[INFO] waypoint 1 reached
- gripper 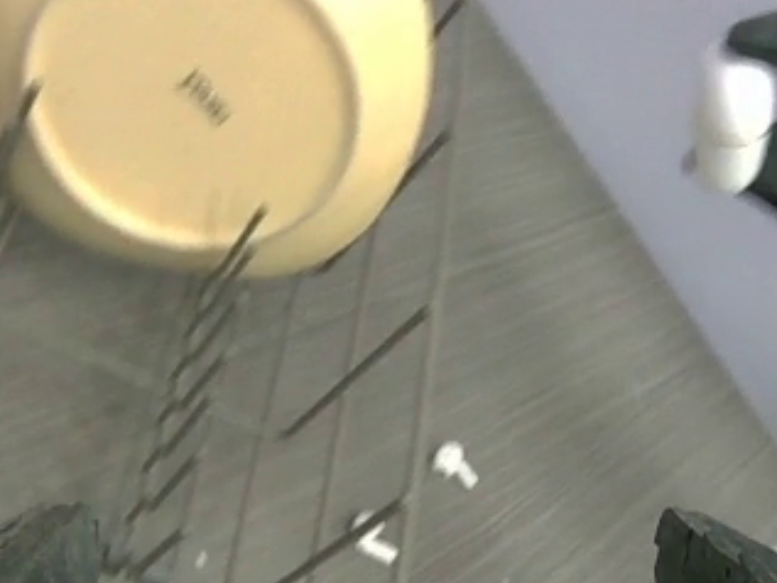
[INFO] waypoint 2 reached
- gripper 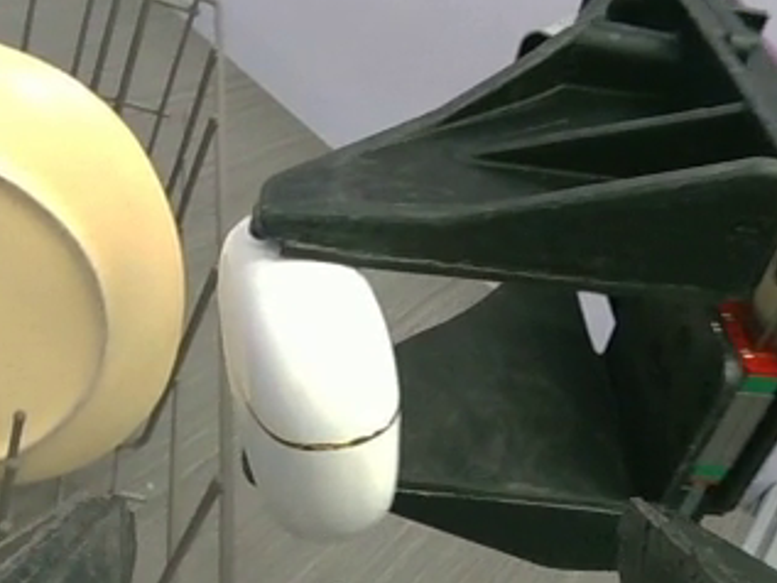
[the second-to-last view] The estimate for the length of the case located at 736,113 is 1.7 inches.
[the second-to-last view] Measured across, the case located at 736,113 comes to 1.0 inches.
